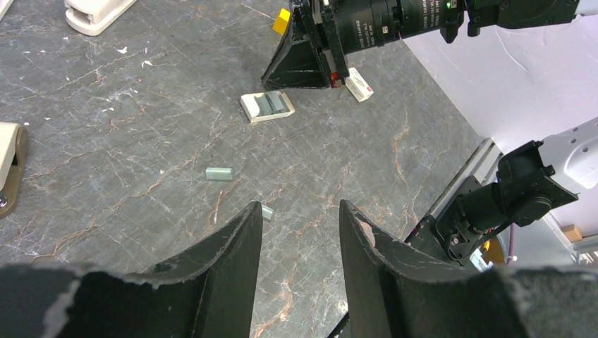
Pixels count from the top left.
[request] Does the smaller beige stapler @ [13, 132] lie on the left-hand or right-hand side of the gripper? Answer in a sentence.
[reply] The smaller beige stapler @ [13, 132] lies to the gripper's left.
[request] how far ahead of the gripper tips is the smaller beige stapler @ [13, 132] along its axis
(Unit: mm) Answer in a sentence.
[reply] Along the gripper's pointing direction, the smaller beige stapler @ [13, 132] lies ahead of the fingertips by 68 mm.
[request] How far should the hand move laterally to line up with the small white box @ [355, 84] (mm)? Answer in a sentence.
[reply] The lateral offset of the small white box @ [355, 84] from the gripper fingertips is 87 mm right.
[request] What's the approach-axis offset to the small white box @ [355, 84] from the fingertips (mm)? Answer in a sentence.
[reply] The axial distance from the jaws to the small white box @ [355, 84] is 331 mm.
